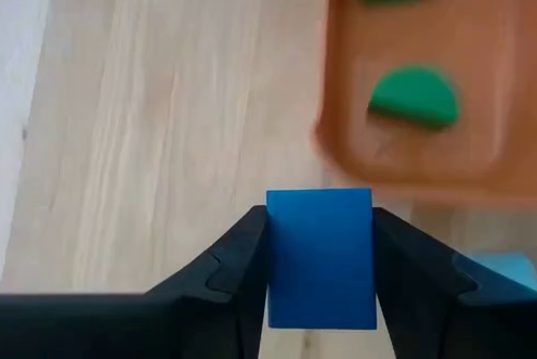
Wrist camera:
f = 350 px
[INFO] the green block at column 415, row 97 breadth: 1.0 in.
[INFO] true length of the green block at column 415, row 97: 1.4 in.
